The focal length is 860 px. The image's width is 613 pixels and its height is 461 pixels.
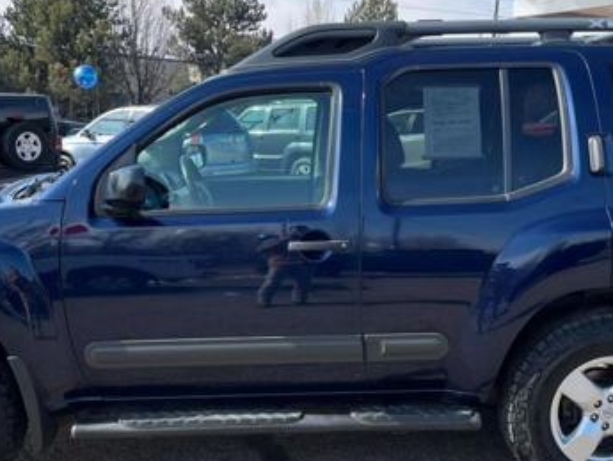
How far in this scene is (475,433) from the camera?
4370mm

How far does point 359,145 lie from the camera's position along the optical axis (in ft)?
11.6

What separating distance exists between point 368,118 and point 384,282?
675 mm

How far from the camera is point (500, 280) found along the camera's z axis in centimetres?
346

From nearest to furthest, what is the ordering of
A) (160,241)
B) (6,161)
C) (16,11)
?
(160,241)
(6,161)
(16,11)

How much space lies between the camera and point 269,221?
3.46 meters

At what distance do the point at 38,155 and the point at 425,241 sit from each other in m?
13.0

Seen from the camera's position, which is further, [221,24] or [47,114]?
[221,24]

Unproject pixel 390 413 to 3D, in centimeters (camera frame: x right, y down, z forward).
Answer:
(35, 76, 355)

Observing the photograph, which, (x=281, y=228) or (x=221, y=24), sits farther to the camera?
(x=221, y=24)

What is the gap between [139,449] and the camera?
420cm

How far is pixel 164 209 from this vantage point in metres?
3.52

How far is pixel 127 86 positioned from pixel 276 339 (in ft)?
160

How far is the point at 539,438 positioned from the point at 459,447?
2.40 ft

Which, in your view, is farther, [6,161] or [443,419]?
[6,161]

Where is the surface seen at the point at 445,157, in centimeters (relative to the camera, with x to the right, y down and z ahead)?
(58, -30, 359)

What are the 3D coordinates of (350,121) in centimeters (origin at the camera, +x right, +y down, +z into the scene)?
(18, -44, 355)

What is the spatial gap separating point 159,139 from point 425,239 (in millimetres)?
1172

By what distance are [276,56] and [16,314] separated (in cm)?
152

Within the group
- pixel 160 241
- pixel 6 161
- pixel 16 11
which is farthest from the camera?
pixel 16 11

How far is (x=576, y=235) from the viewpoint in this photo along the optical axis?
346 cm

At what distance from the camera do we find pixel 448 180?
140 inches

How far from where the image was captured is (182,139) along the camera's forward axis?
3610 millimetres
